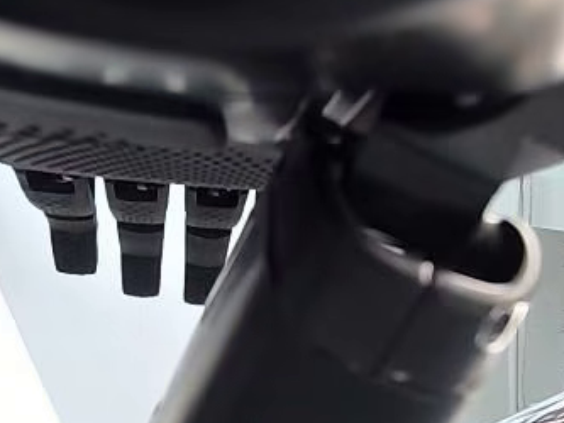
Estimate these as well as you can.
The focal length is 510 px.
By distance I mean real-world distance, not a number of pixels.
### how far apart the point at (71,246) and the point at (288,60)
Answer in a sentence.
Measured point to point, the point at (71,246) and the point at (288,60) are 13.0cm apart.

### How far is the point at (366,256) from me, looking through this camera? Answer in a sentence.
The z-distance from the camera to the point at (366,256) is 5.8cm.

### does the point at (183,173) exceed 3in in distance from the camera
yes

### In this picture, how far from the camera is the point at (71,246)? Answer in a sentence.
The point at (71,246) lies at roughly 15.8cm from the camera.

